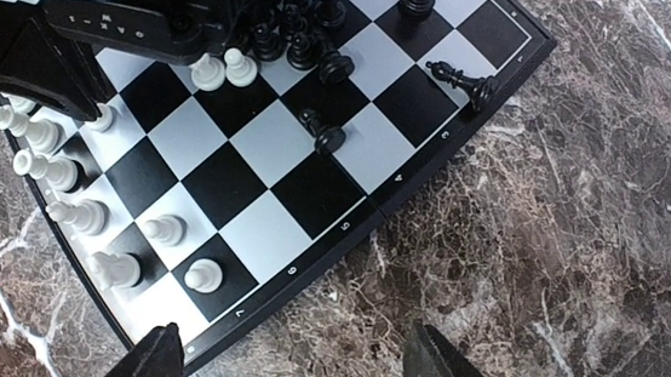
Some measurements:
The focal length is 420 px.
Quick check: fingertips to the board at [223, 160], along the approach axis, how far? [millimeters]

Roughly 113 millimeters.

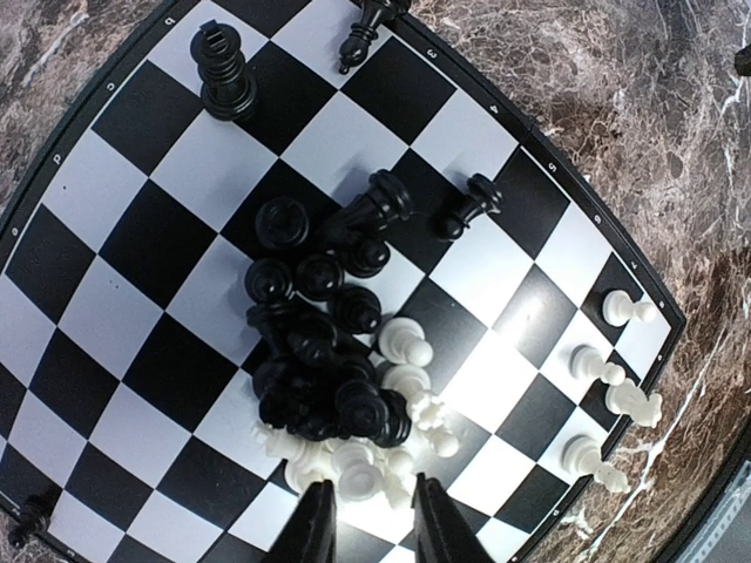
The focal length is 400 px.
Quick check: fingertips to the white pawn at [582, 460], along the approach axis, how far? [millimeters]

Roughly 44 millimeters.

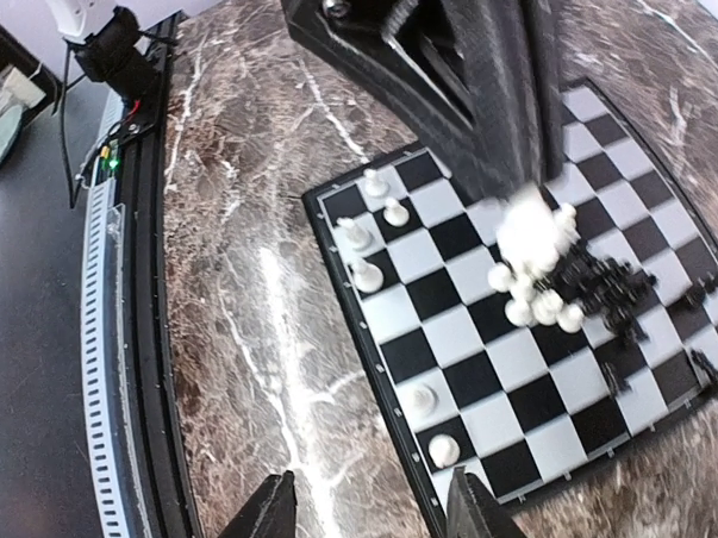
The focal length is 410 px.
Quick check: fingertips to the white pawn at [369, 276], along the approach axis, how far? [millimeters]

Roughly 196 millimeters.

